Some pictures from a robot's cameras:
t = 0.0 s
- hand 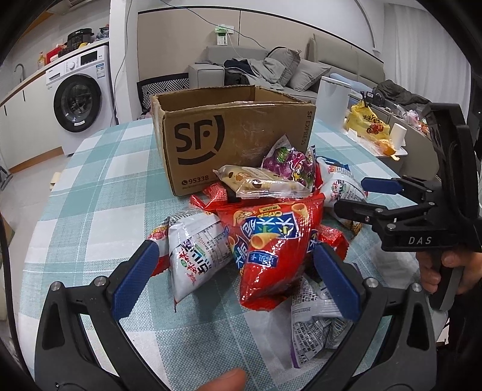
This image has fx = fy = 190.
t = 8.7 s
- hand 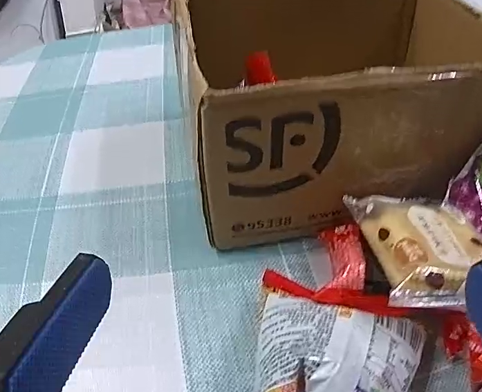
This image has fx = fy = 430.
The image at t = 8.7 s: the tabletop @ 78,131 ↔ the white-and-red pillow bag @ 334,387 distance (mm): 354
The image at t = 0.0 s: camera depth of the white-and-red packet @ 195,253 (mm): 151
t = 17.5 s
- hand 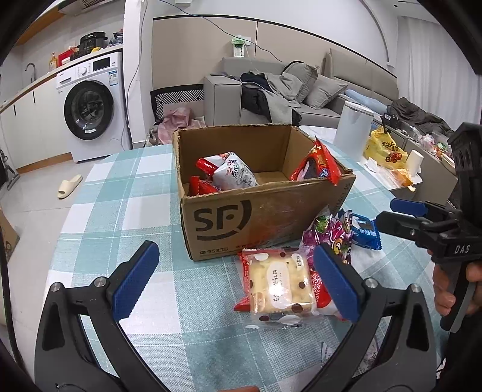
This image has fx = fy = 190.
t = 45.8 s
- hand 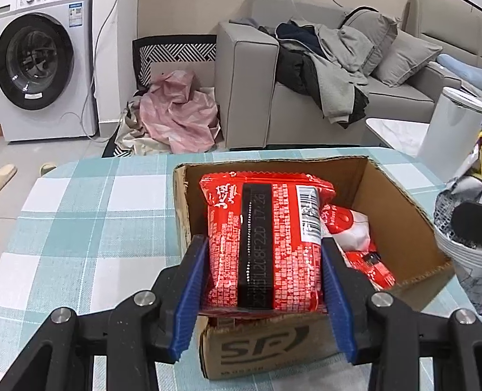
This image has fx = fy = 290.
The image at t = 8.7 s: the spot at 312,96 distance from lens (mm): 219
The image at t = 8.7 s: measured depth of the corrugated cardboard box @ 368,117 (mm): 234
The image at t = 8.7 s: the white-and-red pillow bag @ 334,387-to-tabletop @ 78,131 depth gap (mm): 249
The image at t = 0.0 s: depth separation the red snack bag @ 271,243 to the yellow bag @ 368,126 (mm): 700
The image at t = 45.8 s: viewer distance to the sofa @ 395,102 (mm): 1566
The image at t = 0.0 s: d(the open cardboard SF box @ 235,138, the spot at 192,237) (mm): 161
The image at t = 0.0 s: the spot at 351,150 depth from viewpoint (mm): 486
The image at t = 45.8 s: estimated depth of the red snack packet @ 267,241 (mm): 112
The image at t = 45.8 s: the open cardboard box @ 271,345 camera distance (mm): 200
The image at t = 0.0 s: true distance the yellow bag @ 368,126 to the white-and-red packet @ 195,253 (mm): 1116
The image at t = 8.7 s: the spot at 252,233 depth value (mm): 293
